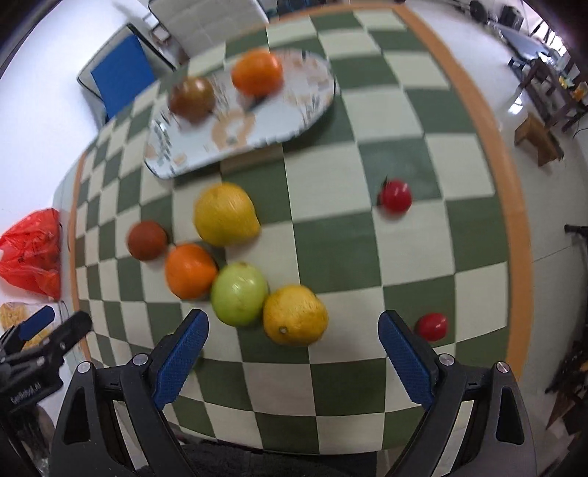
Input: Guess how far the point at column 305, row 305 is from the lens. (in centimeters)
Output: 17.7cm
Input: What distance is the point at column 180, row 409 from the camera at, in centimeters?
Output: 26.2cm
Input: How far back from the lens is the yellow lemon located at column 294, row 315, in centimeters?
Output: 17.3cm
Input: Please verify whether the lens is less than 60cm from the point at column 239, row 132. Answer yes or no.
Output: yes
